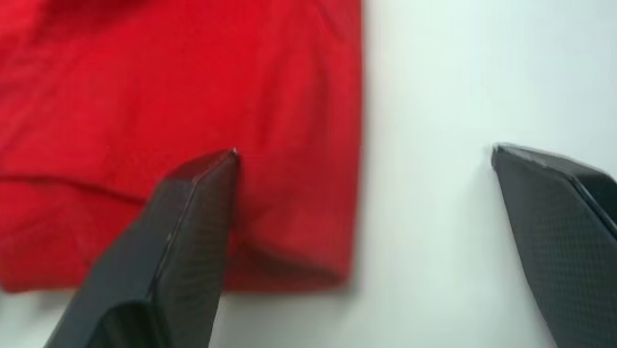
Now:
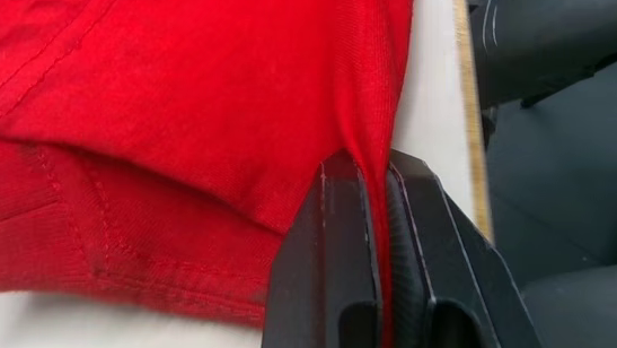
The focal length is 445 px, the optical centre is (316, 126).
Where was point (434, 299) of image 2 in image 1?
on the gripper
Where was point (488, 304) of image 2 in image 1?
on the gripper
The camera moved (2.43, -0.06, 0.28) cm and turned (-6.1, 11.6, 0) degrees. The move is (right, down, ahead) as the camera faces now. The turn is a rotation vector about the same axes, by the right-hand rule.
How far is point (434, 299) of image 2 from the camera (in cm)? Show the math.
Same point in image 1: it moves with the camera, so can't triangulate
Depth ≈ 5.8 cm
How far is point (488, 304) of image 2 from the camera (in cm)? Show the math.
Same point in image 1: it moves with the camera, so can't triangulate
Depth ≈ 5.9 cm
